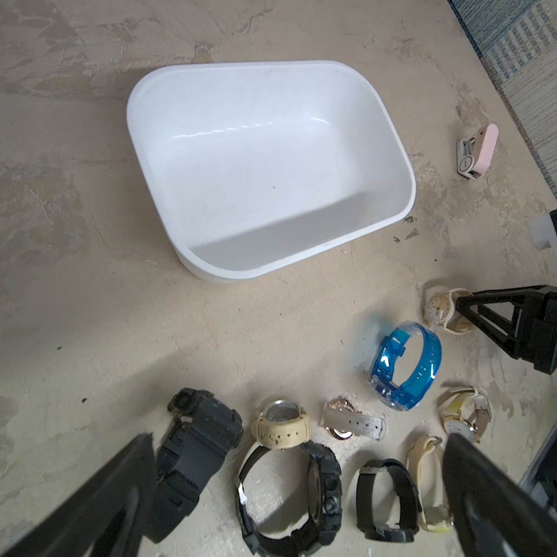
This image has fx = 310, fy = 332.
Prompt: Must the end effector translate rightward to align with the white storage box at (x=265, y=169)?
A. Yes B. No
Response: B

Prompt: Along the tool's pointing axis, how far past the tip is the white storage box at (x=265, y=169)?
A. 10 inches B. 2 inches C. 5 inches D. 1 inch
Response: A

Prompt: Based on the hand-eye camera, up or down to aim at the white storage box at (x=265, y=169)?
A. down B. up
Response: B

